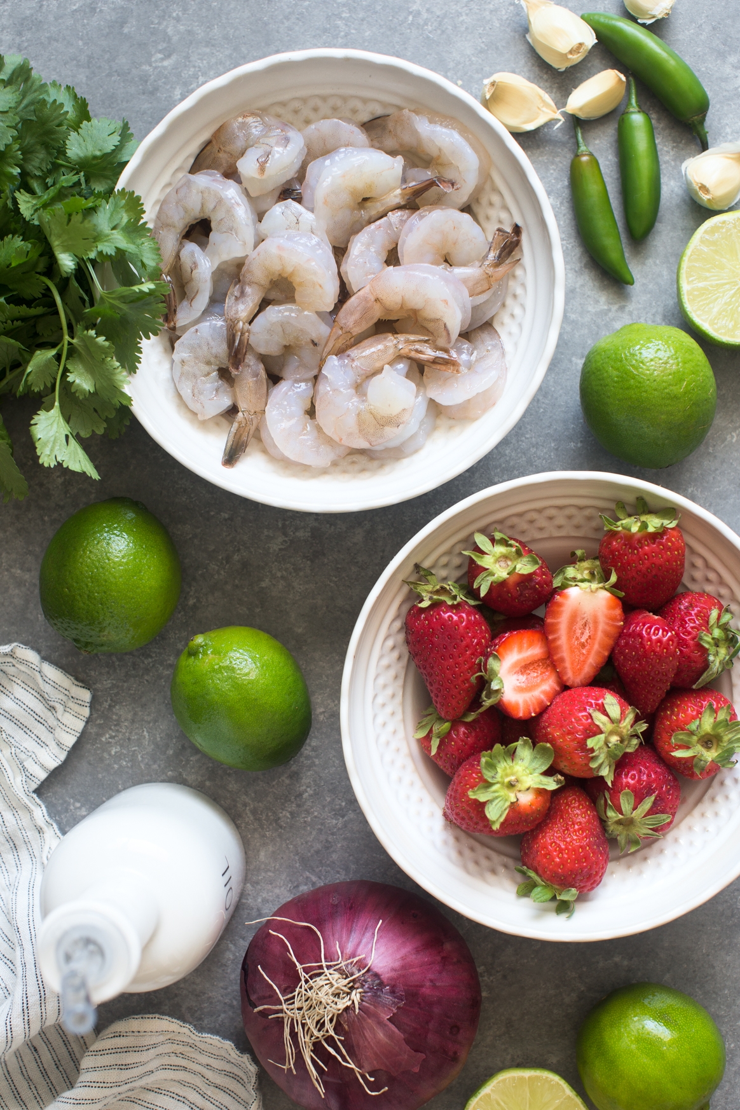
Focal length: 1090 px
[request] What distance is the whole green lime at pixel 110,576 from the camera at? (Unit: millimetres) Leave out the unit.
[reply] 388
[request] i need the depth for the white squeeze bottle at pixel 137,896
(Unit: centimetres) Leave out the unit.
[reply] 34.4
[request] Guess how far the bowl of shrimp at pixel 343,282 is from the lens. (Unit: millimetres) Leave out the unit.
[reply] 402
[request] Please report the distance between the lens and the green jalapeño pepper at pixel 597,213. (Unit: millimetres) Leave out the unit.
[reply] 420
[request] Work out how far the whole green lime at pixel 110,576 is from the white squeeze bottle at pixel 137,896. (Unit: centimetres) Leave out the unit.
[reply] 11.1
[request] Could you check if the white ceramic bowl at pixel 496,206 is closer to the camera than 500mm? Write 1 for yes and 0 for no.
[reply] 1
